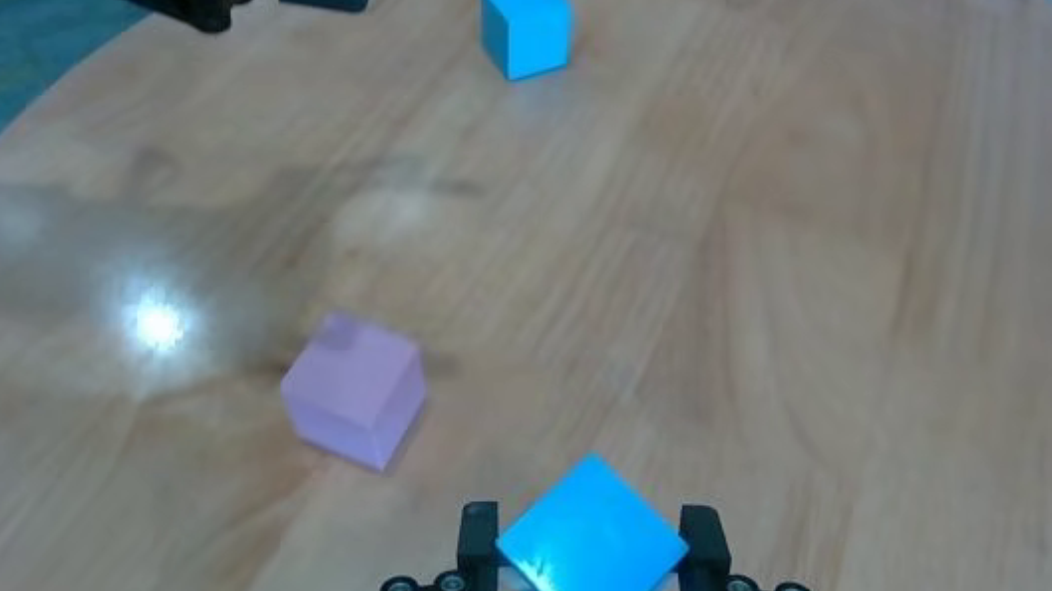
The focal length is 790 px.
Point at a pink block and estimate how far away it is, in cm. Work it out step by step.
Position in the image: (356, 383)
Edges: (324, 448), (384, 328)
Span in the image = sqrt((384 - 324)**2 + (448 - 328)**2) = 134 px
Actual span ~ 4.1 cm
Depth = focal length * actual span / span in the image = 790 * 4.1 / 134 = 24.2 cm
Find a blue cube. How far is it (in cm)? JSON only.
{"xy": [595, 552], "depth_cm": 15.4}
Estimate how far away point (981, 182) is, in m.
0.33
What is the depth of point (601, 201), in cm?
31.4
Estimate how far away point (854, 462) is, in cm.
25.0
